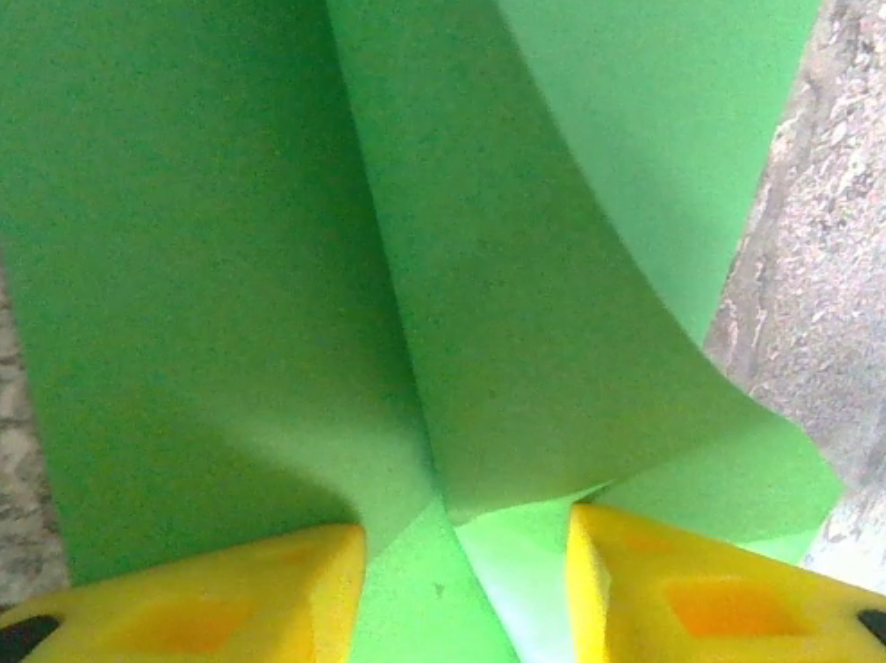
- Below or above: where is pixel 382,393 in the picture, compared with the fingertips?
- Pixel 382,393 appears above the fingertips in the picture.
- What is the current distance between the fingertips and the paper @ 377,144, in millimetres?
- Estimated at 55 millimetres.
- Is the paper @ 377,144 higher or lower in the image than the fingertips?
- The paper @ 377,144 is higher in the image.
